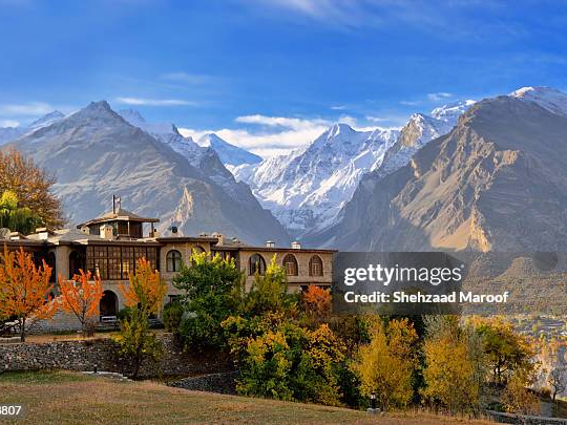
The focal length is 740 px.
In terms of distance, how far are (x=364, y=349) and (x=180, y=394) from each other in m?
17.9

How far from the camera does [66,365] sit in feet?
138

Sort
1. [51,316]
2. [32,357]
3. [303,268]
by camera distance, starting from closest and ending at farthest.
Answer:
[32,357] → [51,316] → [303,268]

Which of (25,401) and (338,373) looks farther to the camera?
(338,373)

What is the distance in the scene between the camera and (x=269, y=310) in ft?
165

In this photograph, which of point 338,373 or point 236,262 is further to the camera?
point 236,262

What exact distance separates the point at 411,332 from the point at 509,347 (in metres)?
15.2

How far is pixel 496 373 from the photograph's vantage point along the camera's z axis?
68883 mm

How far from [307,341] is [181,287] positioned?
10.1m

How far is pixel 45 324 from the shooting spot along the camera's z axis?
162ft

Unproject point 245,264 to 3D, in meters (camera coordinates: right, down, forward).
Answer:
(-3.52, 4.82, 67.71)

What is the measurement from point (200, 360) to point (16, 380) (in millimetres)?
15560

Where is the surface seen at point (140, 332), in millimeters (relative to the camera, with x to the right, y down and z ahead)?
(-8630, 7210, 44330)

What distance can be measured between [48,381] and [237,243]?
3625cm

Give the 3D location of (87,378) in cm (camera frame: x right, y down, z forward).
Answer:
(-992, 840, 3725)

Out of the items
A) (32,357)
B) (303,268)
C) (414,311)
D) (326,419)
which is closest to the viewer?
(326,419)

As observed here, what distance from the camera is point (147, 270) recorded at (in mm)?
50416

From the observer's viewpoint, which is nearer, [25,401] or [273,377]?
[25,401]

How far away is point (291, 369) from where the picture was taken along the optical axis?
1854 inches

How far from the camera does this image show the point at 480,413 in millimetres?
48324

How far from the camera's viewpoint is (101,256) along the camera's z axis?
56170 millimetres

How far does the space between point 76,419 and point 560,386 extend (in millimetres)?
66541

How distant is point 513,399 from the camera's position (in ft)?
198
